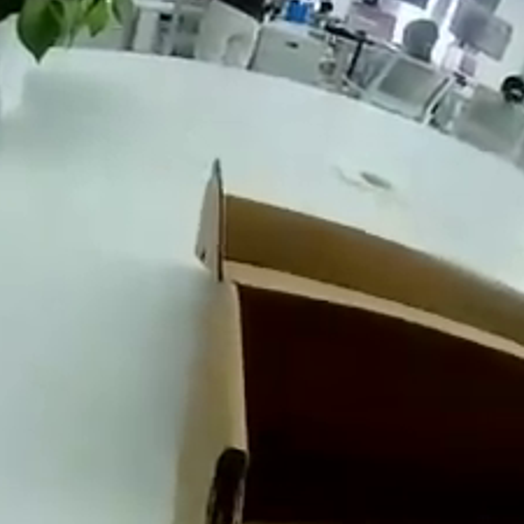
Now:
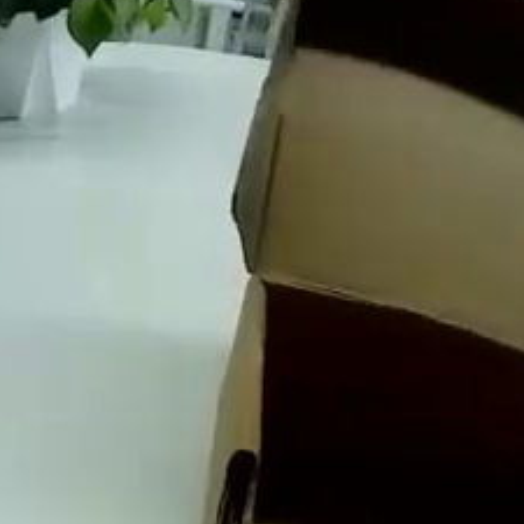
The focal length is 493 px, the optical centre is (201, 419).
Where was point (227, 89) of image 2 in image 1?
[162, 90]
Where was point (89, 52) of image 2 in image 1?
[38, 56]
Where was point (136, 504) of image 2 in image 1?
[110, 497]
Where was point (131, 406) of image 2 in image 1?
[97, 401]
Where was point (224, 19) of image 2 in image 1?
[152, 22]
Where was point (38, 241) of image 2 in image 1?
out of view
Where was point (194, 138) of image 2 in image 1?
[139, 139]
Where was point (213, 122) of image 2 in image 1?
[156, 123]
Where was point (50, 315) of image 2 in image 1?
[8, 316]
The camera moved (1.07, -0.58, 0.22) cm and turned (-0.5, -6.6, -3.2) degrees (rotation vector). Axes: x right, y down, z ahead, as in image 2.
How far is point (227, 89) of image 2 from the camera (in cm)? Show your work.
In image 1: (162, 90)
Lens distortion: too large to triangulate
Depth ≈ 55.7 cm
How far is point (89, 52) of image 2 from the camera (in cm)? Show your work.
In image 1: (38, 56)
Lens distortion: too large to triangulate
Depth ≈ 33.1 cm
